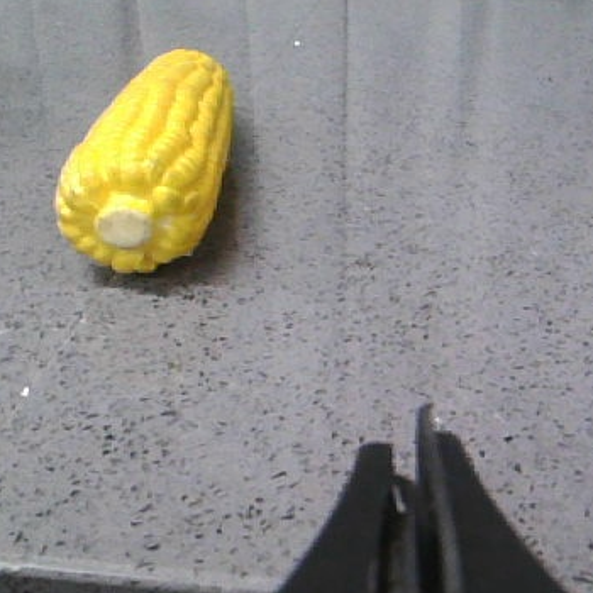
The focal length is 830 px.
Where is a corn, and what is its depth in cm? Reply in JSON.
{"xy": [139, 183], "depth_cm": 26.6}
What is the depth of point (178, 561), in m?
0.189
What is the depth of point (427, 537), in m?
0.091
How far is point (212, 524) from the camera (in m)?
0.199
